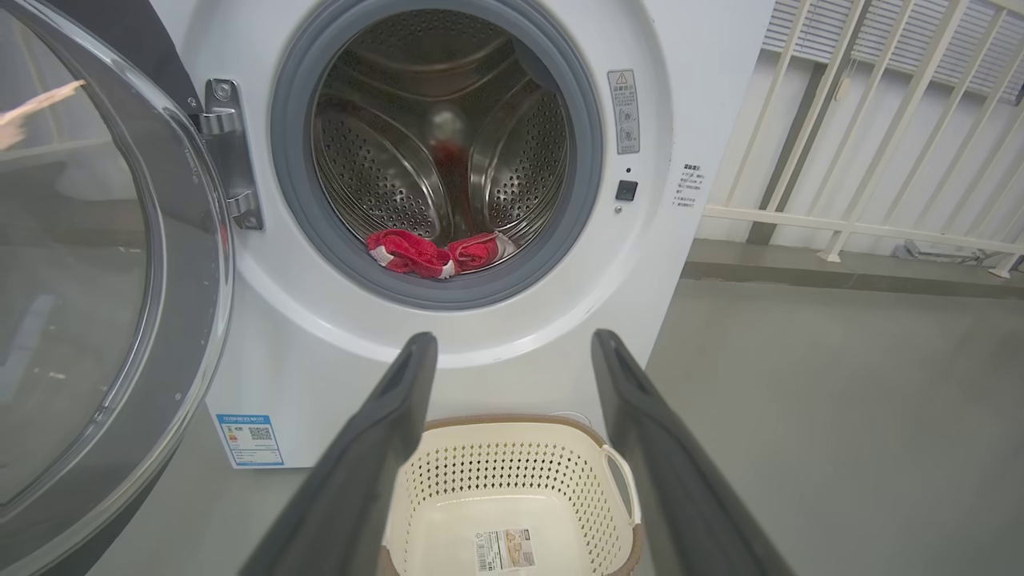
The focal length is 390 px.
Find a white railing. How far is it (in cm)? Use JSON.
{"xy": [880, 198], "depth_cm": 145.9}
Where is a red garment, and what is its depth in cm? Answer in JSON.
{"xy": [403, 253], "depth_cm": 48.9}
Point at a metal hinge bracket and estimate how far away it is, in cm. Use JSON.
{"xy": [222, 122], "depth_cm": 32.6}
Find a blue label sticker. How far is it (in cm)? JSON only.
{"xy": [246, 429], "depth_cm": 50.2}
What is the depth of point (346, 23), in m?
0.321
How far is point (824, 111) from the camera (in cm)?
133.2
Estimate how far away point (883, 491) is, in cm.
64.6
